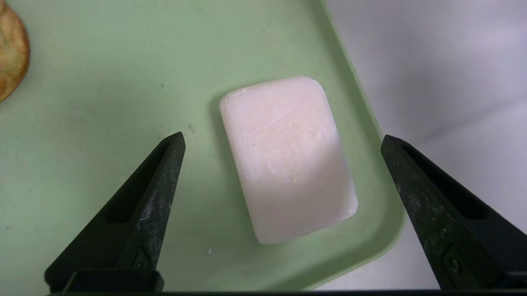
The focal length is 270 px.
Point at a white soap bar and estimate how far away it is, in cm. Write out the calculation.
Location: (288, 158)
Endpoints: (267, 81), (311, 232)
Apparent size = √((311 - 267)² + (232 - 81)²) = 157 px
True size ≈ 8.4 cm
Distance = focal length × true size / apparent size = 270 × 8.4 / 157 = 14.4 cm
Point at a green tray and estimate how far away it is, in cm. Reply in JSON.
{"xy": [82, 102], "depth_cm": 15.9}
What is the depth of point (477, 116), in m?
0.192
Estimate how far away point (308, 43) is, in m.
0.181
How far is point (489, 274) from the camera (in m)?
0.064
